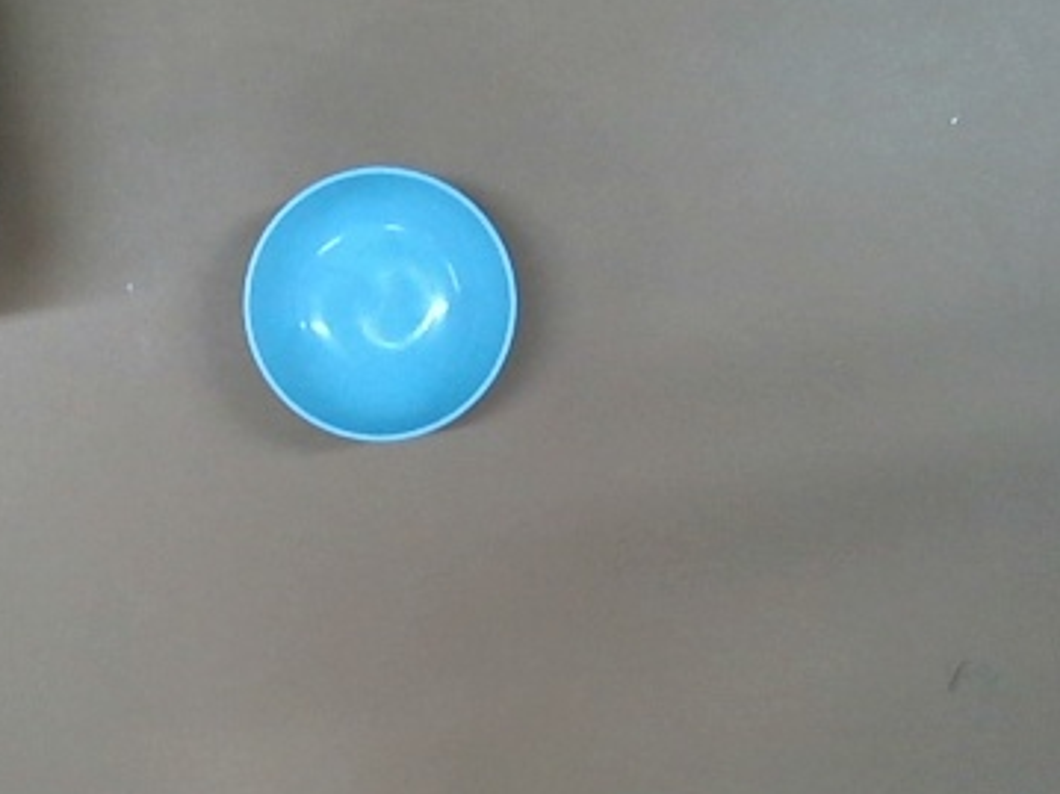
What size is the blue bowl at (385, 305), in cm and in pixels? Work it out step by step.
Physical size ≈ 14.2 cm
Opposite edges: (243, 305), (518, 305)
Size in pixels = 518 - 243 = 275 px
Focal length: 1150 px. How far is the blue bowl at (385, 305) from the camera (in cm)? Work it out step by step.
Depth = focal length × physical size / size in pixels = 1150 × 14.2 / 275 = 59.4 cm
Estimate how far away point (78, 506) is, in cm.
64.2
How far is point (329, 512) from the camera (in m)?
0.641
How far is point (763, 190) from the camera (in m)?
0.607
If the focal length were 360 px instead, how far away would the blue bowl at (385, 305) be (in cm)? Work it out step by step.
Depth = focal length × physical size / size in pixels = 360 × 14.2 / 275 = 18.6 cm
